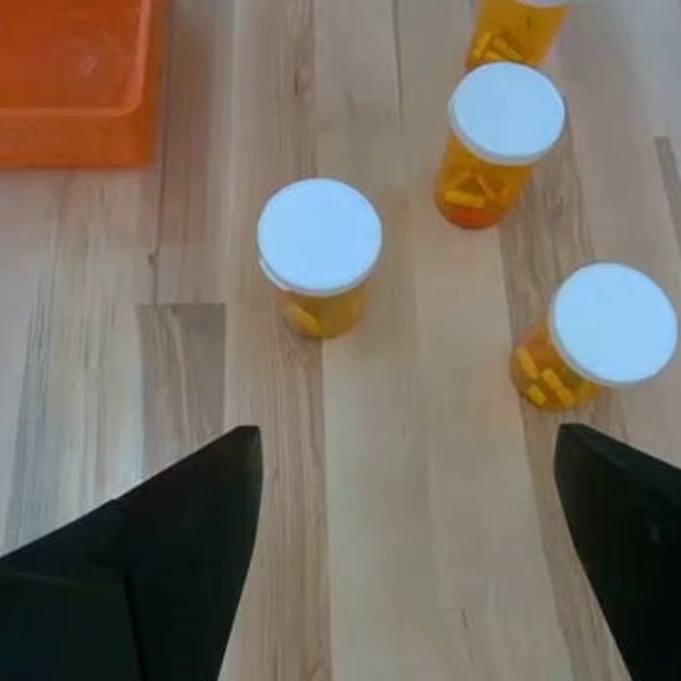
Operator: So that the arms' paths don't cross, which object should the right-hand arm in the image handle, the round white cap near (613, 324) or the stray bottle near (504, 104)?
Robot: The round white cap.
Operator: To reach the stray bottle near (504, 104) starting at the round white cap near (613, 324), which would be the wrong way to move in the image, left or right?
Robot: Right.
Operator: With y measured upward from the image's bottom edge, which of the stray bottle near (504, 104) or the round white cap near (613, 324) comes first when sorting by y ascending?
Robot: The round white cap.
